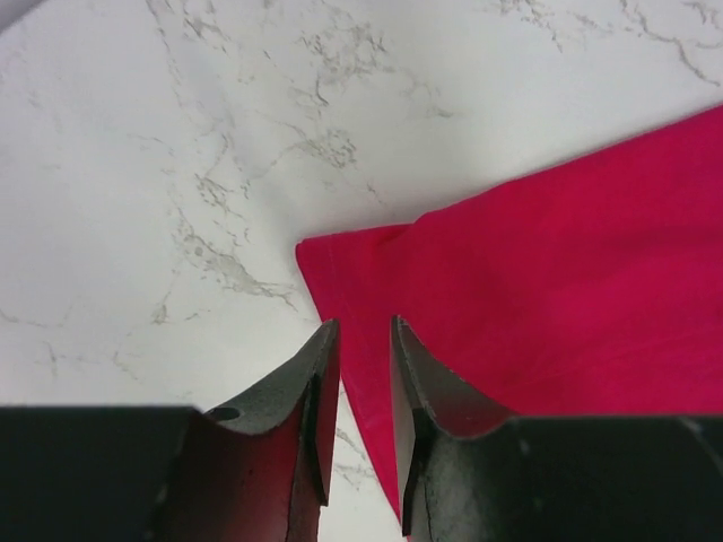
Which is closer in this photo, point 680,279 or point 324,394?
point 324,394

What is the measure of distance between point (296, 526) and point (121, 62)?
0.761 feet

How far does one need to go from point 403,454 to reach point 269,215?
0.508ft

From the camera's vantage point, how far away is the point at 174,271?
235 mm

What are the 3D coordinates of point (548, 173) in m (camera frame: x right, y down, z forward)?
(0.086, -0.047, 0.210)

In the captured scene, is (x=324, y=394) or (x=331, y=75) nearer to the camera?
(x=324, y=394)

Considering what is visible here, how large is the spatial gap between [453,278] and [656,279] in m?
0.099

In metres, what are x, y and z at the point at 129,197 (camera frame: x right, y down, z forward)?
(-0.124, -0.039, 0.229)

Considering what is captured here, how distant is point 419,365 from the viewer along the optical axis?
0.101 meters

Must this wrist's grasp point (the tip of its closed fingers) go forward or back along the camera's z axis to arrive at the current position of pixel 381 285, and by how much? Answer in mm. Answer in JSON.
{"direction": "forward", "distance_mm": 67}

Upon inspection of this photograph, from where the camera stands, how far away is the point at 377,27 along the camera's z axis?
0.672 ft

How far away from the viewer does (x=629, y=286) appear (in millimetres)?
216

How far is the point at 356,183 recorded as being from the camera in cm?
21.9

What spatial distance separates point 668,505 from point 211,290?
0.757 ft

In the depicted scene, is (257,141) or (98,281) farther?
(98,281)

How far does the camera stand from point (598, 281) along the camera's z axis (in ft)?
0.708

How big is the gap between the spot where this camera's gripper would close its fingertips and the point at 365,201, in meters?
0.090

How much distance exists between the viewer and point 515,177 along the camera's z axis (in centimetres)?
21.3

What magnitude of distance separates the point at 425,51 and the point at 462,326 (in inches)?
5.23

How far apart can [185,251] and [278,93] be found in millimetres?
94

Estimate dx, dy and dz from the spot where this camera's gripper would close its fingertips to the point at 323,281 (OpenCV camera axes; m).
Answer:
(-0.020, -0.014, 0.070)

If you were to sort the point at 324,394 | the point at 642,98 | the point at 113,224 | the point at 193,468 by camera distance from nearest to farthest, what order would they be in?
1. the point at 193,468
2. the point at 324,394
3. the point at 642,98
4. the point at 113,224

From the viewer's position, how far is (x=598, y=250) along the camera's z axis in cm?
21.3

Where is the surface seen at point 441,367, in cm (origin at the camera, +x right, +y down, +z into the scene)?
(1.7, 2.2, 10.1)

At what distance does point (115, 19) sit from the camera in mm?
213

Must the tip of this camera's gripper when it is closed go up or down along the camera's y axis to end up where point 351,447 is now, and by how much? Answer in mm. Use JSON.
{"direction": "down", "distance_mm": 80}

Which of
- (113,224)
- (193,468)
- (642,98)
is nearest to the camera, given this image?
(193,468)
